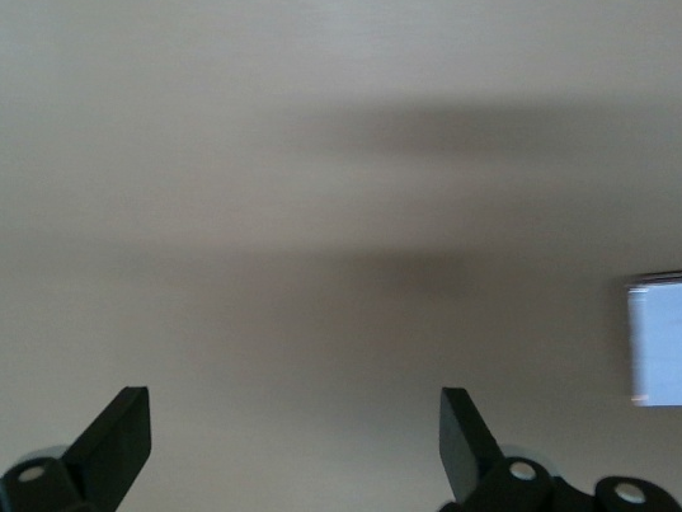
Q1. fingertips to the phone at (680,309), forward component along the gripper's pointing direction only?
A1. ~118 millimeters

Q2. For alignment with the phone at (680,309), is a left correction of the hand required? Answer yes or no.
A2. no

